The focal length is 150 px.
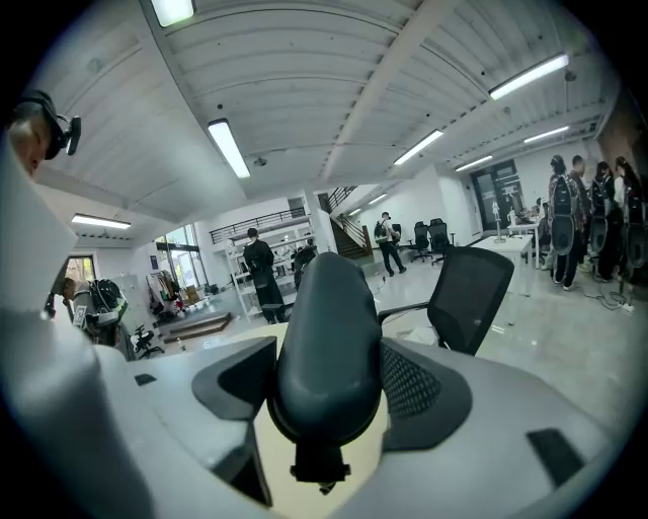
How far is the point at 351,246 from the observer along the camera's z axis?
5853 millimetres

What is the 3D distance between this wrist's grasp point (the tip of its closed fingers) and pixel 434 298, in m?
0.94

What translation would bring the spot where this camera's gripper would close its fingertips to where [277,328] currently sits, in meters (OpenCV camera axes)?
(-0.293, 0.348, 0.746)

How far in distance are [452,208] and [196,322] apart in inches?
296.86

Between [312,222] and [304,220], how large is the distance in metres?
0.20

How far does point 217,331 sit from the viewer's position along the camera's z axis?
266.7cm

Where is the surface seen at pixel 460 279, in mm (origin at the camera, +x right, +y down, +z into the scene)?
(659, 84, 619)

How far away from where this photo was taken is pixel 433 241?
3387mm

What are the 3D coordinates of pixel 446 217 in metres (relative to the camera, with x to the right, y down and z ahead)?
(3.414, -1.299, 3.680)

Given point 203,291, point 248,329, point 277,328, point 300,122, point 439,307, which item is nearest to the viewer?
point 439,307

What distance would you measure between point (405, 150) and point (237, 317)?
5.64m

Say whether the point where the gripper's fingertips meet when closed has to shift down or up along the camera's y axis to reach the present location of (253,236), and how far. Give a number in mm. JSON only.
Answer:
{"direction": "up", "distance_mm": 485}

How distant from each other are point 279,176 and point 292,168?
0.35m

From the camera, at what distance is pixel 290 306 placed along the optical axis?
319.1cm

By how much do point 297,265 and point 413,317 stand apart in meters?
0.96

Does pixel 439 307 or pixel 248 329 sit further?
pixel 248 329

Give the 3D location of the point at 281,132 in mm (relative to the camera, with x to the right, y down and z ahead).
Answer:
(-639, -1812, 1702)

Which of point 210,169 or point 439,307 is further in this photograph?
point 210,169

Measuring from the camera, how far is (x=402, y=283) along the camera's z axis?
314.5 cm

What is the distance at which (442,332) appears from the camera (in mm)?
644

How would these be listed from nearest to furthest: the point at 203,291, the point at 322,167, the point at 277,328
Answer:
the point at 277,328
the point at 322,167
the point at 203,291

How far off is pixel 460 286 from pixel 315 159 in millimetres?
3120

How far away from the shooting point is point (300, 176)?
3241 millimetres

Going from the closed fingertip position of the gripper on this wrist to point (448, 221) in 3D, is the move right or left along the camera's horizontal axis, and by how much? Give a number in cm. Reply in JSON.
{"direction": "right", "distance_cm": 347.0}

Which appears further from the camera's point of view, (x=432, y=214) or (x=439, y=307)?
(x=432, y=214)

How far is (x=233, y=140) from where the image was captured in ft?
3.92

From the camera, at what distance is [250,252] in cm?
228.6
